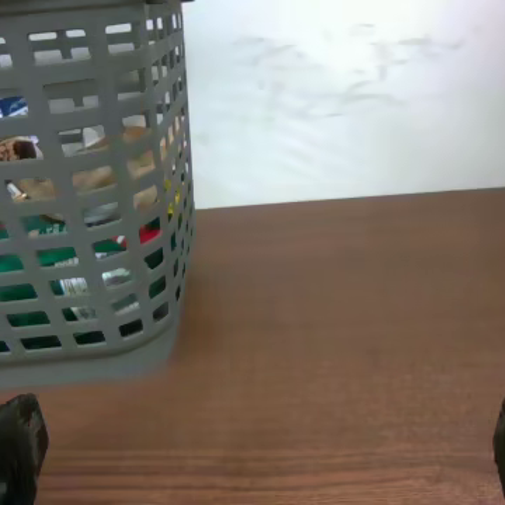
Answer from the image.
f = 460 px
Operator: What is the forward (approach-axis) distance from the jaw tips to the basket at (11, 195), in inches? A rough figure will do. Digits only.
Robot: 7
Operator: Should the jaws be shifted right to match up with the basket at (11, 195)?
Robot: nope
